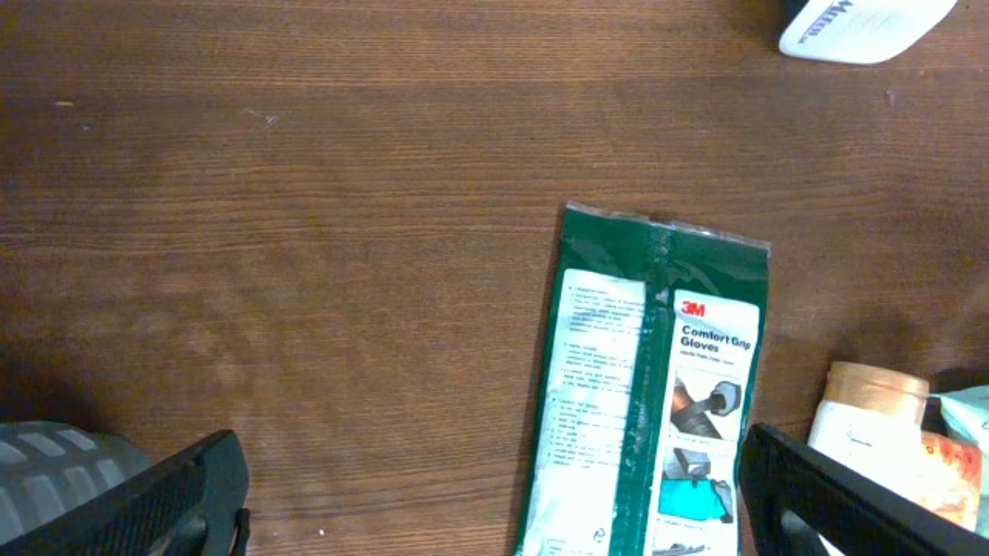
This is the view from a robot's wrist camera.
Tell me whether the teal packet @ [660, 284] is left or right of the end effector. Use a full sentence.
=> Aligning the TCP with the teal packet @ [660, 284] requires a shift to the right.
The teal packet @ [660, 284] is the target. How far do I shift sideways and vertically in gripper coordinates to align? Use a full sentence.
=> The alignment correction needed for the teal packet @ [660, 284] in the gripper's frame is 0.105 m to the right and 0.071 m down.
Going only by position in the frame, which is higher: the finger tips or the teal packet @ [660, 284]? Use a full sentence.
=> In the frame, the teal packet @ [660, 284] appears higher than the finger tips.
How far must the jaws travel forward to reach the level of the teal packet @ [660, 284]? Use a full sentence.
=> The forward distance from the fingertips along the approach axis to the teal packet @ [660, 284] is 0.214 m.
